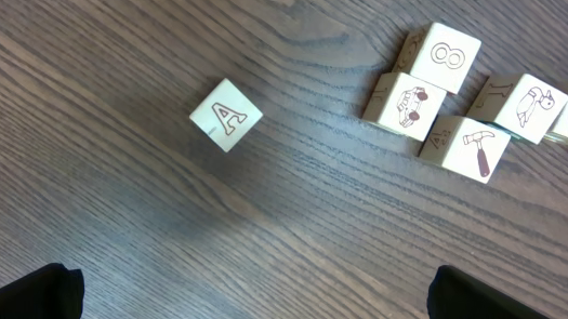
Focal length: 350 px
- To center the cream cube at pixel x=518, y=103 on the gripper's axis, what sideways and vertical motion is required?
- 154 millimeters to the right, 17 millimeters up
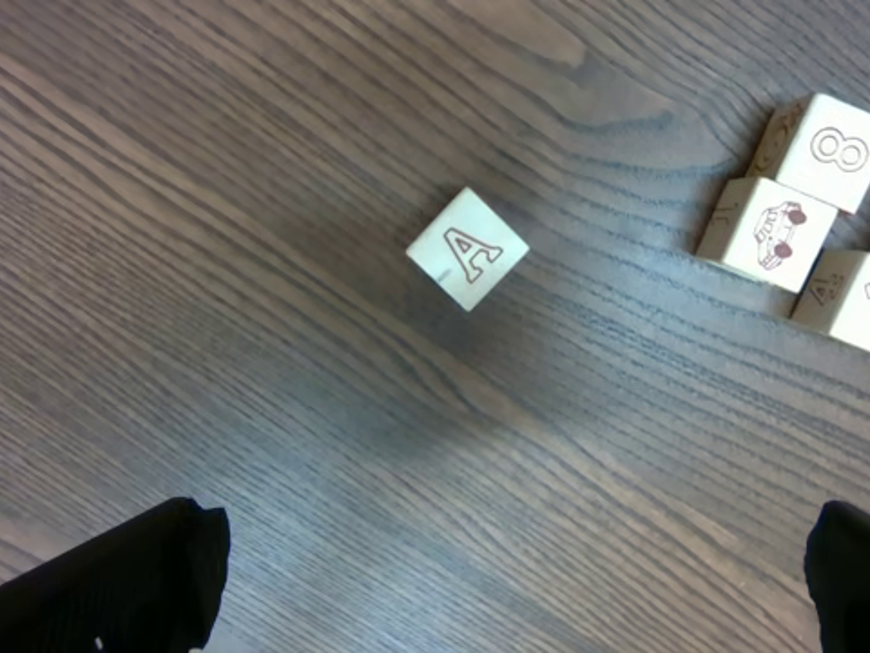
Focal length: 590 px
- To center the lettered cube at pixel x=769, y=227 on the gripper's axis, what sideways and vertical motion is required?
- 91 millimeters to the right, 17 millimeters up
